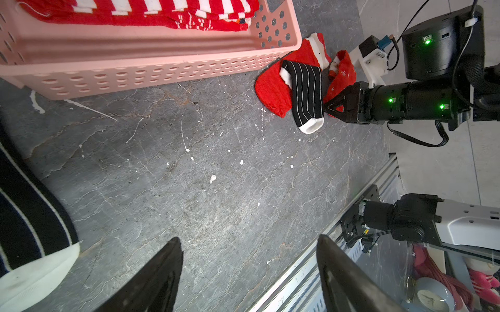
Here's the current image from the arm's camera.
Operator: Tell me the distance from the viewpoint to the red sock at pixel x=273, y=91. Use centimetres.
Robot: 31.4
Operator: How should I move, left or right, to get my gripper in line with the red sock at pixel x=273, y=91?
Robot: right
